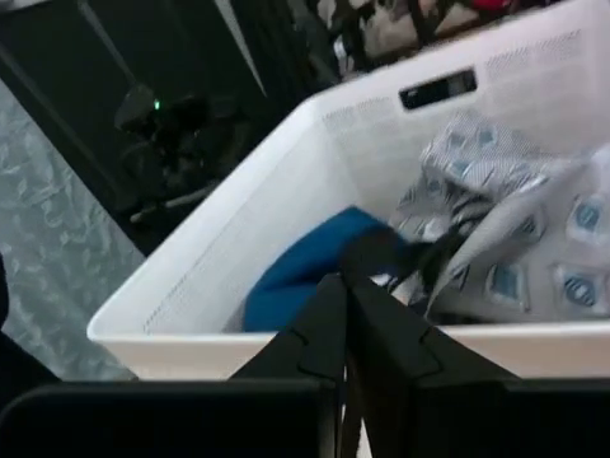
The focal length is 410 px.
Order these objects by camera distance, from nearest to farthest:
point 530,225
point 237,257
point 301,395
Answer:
point 301,395 < point 530,225 < point 237,257

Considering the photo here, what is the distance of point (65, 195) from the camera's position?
6.734ft

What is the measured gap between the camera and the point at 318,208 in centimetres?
44.4

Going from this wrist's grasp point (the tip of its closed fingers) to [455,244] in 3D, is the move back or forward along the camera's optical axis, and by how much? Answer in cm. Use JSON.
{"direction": "forward", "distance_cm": 6.6}

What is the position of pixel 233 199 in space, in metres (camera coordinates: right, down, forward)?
(-0.060, -0.025, 0.348)

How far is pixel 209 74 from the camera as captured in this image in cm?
298.9

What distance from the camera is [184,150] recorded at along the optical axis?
1.930 feet

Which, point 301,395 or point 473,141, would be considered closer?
point 301,395

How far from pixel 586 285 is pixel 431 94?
31.9 centimetres

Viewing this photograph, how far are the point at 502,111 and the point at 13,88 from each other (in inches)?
91.17

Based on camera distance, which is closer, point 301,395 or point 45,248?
point 301,395

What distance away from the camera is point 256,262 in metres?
0.355

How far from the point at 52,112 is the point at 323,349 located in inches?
95.76

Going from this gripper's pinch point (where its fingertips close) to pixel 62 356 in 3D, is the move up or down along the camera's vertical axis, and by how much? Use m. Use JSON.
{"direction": "down", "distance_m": 0.585}

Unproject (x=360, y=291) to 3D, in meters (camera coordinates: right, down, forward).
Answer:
(0.012, 0.014, 0.092)

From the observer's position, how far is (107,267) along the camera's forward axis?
2.155 metres

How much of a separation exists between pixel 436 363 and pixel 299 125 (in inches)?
16.04

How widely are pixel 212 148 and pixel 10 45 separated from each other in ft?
6.386

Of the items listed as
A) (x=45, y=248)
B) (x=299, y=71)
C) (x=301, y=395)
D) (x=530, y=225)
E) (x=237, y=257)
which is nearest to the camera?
(x=301, y=395)

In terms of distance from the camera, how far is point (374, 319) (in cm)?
7.8

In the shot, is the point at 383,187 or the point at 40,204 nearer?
the point at 383,187

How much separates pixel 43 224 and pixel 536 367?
87.50 inches

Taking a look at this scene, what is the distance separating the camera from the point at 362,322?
8.4 cm

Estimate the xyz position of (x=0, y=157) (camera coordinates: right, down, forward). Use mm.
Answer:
(-1346, -317, 1842)

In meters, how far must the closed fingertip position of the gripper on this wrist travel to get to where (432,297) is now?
0.072

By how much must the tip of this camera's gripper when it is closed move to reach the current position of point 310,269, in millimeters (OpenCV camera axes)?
(-9, 8, 169)

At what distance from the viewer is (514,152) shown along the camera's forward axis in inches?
11.50
